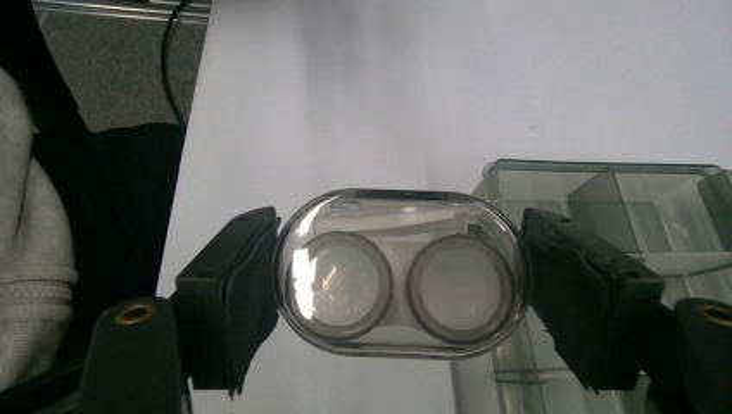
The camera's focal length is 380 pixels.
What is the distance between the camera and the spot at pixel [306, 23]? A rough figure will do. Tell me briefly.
Around 10in.
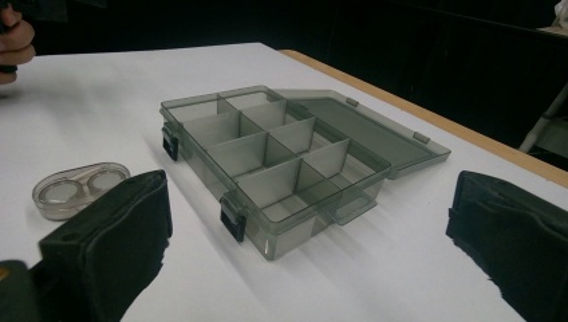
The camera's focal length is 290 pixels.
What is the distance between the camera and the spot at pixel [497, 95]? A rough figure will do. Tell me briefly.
Around 49in.
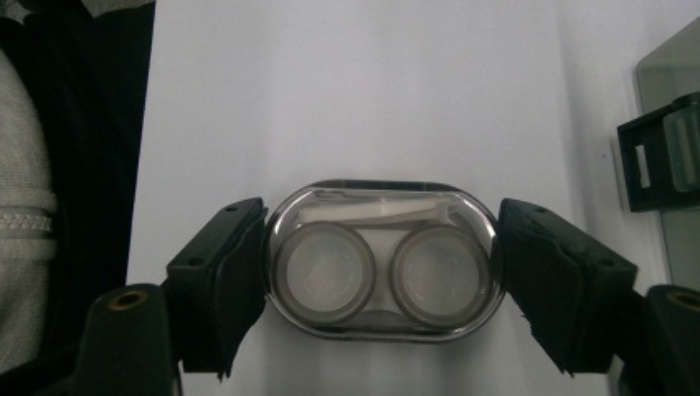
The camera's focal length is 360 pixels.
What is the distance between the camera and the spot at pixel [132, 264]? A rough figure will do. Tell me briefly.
Around 4in.
